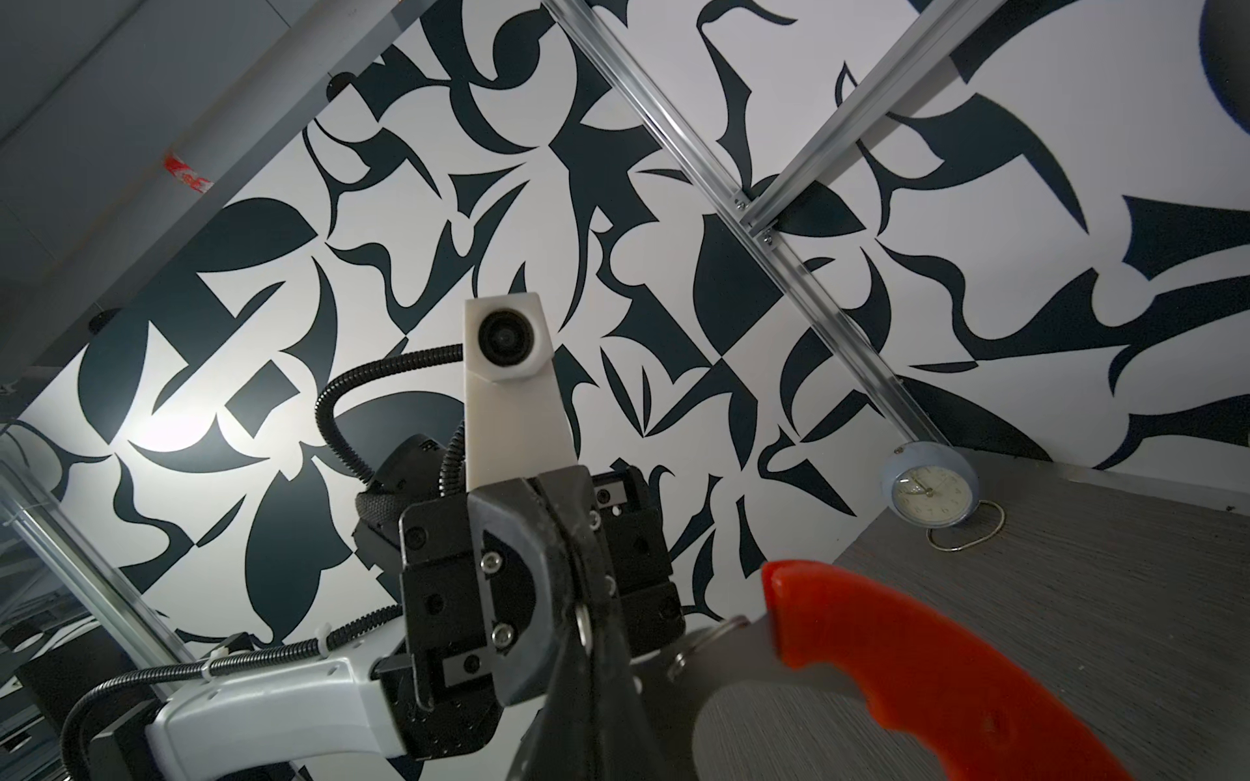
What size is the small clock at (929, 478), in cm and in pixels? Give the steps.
Actual size ≈ 9.1 cm
Endpoints: (927, 442), (932, 528)
Size in pixels = √((932 - 927)² + (528 - 442)²) = 86 px
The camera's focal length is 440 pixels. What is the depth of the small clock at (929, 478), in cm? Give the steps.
Depth = focal length × actual size / size in pixels = 440 × 9.1 / 86 = 46.6 cm
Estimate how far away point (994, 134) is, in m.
0.327
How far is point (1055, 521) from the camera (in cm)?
41.7
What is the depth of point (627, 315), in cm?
65.4
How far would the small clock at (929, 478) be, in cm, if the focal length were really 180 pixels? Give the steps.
Depth = focal length × actual size / size in pixels = 180 × 9.1 / 86 = 19.0 cm
